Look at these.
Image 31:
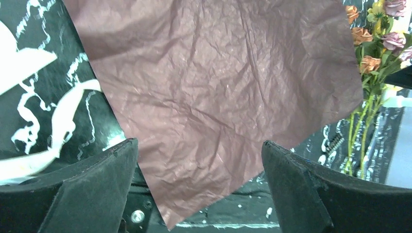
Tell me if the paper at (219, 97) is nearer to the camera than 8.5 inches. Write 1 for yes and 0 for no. 0
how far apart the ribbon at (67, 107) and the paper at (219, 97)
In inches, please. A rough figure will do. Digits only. 9
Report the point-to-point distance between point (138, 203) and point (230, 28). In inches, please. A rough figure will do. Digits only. 13
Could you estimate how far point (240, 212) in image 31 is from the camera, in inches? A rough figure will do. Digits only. 17
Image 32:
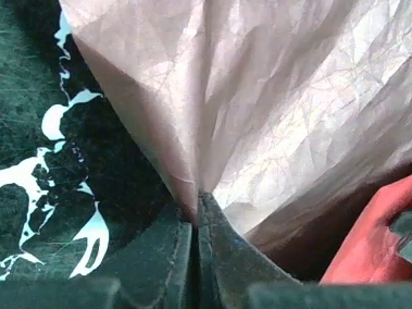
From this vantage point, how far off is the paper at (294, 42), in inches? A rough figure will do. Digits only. 6
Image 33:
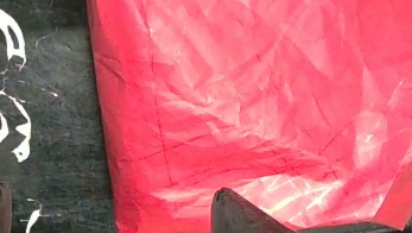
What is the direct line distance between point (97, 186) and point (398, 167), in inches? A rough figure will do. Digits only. 5
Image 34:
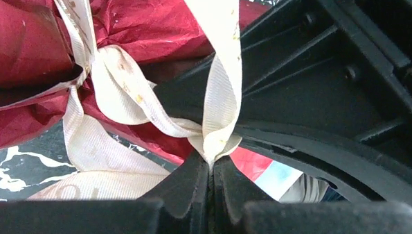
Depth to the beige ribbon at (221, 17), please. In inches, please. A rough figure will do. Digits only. 3
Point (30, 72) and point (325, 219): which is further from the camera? point (30, 72)
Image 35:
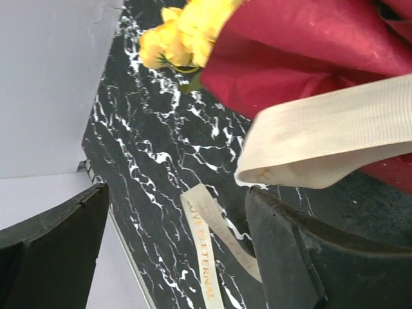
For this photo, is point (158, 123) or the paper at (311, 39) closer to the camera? paper at (311, 39)
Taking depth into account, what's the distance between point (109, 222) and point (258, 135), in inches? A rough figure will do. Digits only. 17
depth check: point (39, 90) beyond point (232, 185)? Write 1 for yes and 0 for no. 1
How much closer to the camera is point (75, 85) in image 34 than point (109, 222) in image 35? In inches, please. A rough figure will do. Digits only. 14
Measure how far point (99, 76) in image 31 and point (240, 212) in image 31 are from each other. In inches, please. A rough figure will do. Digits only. 15
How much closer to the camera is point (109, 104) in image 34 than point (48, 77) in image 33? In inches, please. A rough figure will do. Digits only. 3
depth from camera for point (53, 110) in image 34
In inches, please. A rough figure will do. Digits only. 5
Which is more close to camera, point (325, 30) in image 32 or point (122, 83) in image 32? point (122, 83) in image 32
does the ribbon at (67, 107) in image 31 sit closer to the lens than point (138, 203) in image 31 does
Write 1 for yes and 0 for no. 1
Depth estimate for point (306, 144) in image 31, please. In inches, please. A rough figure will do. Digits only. 20
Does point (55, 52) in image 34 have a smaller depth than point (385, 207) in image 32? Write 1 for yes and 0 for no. 1
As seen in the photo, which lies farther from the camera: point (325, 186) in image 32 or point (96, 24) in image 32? point (325, 186) in image 32
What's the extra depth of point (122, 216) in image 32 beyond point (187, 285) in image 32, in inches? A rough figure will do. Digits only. 2
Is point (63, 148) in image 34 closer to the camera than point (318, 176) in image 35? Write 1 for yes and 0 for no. 0
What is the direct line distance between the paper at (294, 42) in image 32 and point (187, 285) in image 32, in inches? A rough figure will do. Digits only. 4
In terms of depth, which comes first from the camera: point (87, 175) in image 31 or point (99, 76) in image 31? point (87, 175) in image 31
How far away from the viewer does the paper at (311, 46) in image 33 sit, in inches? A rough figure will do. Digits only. 8
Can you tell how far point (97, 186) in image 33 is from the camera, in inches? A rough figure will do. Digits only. 10
